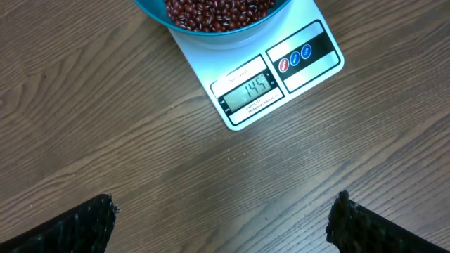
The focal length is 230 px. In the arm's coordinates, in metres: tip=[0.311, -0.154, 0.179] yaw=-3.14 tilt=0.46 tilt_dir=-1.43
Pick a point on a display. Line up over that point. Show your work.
Display: pixel (246, 93)
Spot straight below the gripper: (235, 154)
Error right in the image ≈ 0.012 m
Error up in the image ≈ 0.072 m
Image right, in the arm's axes = (cos(yaw), sin(yaw)) = (cos(-3.14), sin(-3.14)) = (-1.000, -0.002)
Image up, in the arm's axes = (-sin(yaw), cos(yaw)) = (0.002, -1.000)
Move = error right * image right + error up * image up = 0.012 * (-1.000, -0.002) + 0.072 * (0.002, -1.000) = (-0.012, -0.072) m
New position = tip + move = (0.311, -0.154) + (-0.012, -0.072) = (0.299, -0.226) m
Length of the move = sqrt((-0.012)^2 + (-0.072)^2) = 0.073 m
Lined up already (within 0.02 m)? 0.073 >= 0.02, so no
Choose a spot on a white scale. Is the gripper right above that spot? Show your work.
White scale: pixel (254, 76)
Spot straight below the gripper: (235, 154)
Error right in the image ≈ 0.021 m
Error up in the image ≈ 0.091 m
Image right, in the arm's axes = (cos(yaw), sin(yaw)) = (cos(-3.14), sin(-3.14)) = (-1.000, -0.002)
Image up, in the arm's axes = (-sin(yaw), cos(yaw)) = (0.002, -1.000)
Move = error right * image right + error up * image up = 0.021 * (-1.000, -0.002) + 0.091 * (0.002, -1.000) = (-0.021, -0.091) m
New position = tip + move = (0.311, -0.154) + (-0.021, -0.091) = (0.290, -0.245) m
Length of the move = sqrt((-0.021)^2 + (-0.091)^2) = 0.093 m
Lined up (within 0.02 m)? 0.093 >= 0.02, so no
